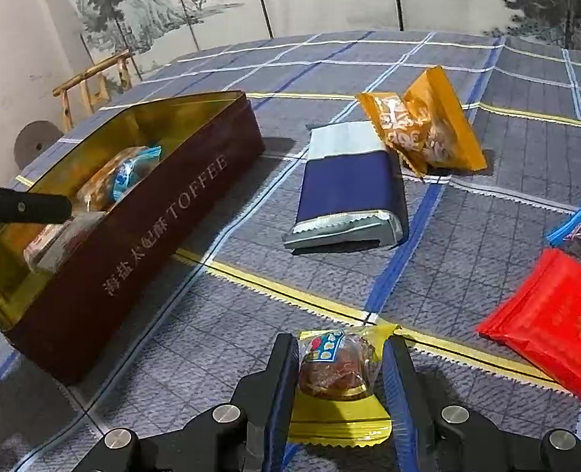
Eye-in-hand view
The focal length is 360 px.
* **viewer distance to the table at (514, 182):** 7 inches
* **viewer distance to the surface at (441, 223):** 7 inches
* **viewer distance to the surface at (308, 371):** 4 inches
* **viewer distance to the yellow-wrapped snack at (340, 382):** 4 inches
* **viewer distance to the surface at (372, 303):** 6 inches
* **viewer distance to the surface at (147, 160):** 11 inches
